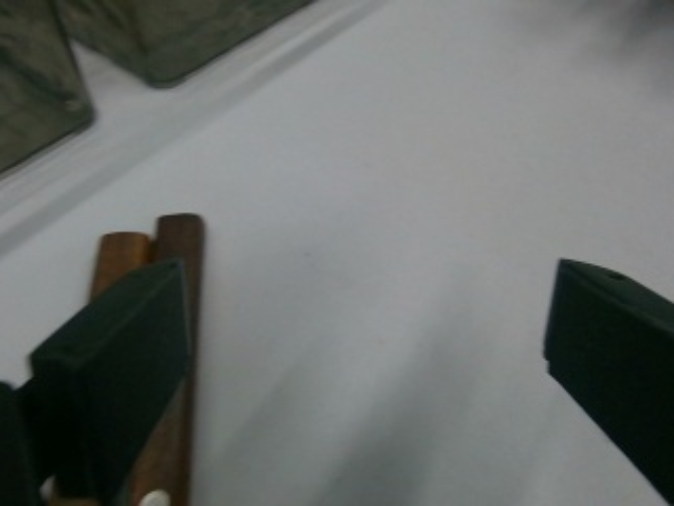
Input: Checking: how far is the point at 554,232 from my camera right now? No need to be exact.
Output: About 18 centimetres.
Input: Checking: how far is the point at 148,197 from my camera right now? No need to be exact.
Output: About 17 centimetres.
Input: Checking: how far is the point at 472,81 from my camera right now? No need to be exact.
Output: About 23 centimetres.
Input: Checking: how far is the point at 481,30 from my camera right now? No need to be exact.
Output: About 26 centimetres.
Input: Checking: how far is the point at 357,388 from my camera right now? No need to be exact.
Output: About 13 centimetres.
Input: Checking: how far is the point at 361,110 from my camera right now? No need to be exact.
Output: About 21 centimetres.
